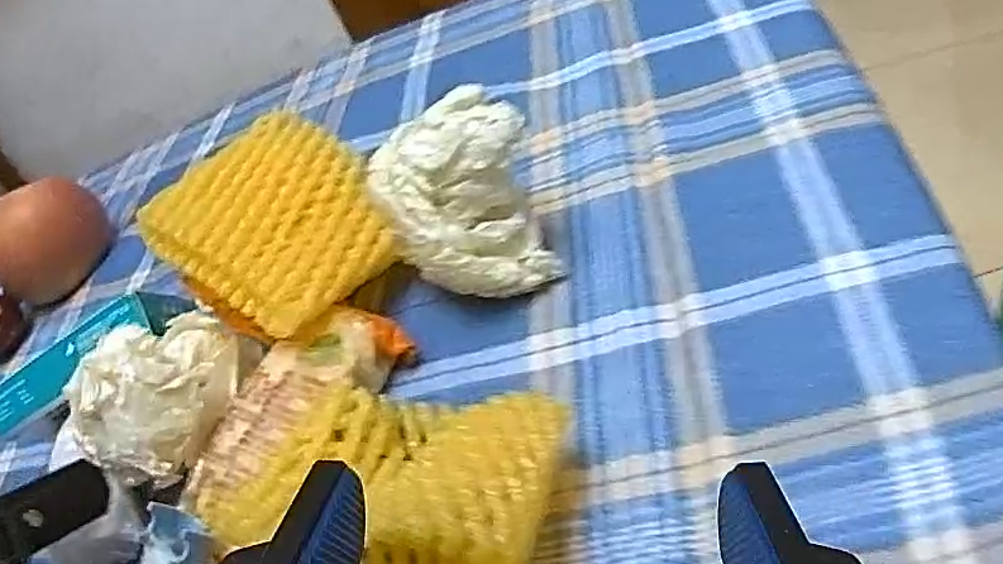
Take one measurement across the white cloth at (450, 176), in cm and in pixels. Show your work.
Physical span ≈ 5.7 cm
Endpoints: (432, 105), (482, 294)
Span in pixels = √((482 - 432)² + (294 - 105)²) = 196 px
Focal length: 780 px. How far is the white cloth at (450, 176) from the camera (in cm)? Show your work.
Depth = focal length × physical span / span in pixels = 780 × 5.7 / 196 = 22.7 cm
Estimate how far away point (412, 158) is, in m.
0.218
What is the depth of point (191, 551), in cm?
17.5
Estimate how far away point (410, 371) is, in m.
0.235
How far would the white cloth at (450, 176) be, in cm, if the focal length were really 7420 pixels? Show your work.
Depth = focal length × physical span / span in pixels = 7420 × 5.7 / 196 = 215.8 cm
